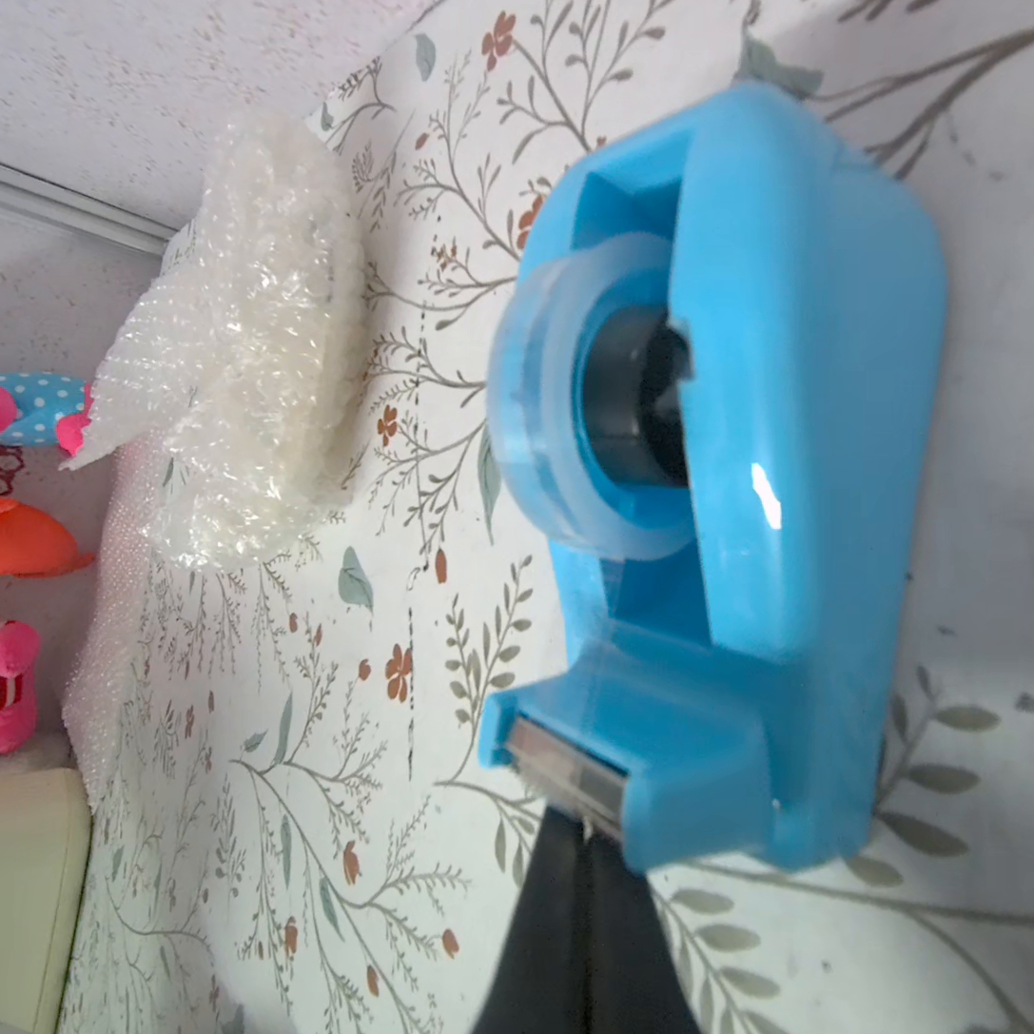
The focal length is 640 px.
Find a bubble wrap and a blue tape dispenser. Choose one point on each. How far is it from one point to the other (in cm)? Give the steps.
Bubble wrap: pixel (234, 363), depth ≈ 23.2 cm
Blue tape dispenser: pixel (716, 348), depth ≈ 7.8 cm
Gap in the image plane ≈ 14.5 cm
Depth gap = 23.2 - 7.8 = 15.4 cm
Total distance = sqrt(gap in the image plane^2 + depth gap^2) = sqrt(14.5^2 + 15.4^2) = 21.2 cm
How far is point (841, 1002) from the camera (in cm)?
9.5
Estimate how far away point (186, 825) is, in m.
0.333
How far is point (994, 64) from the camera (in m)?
0.098
